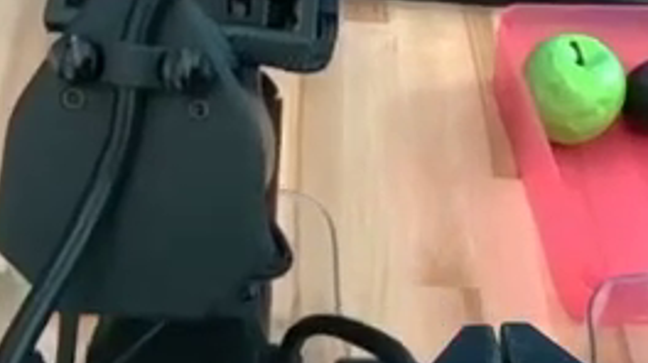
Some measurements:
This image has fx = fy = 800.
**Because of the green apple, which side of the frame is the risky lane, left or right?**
Right.

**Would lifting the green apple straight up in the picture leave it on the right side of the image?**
Yes.

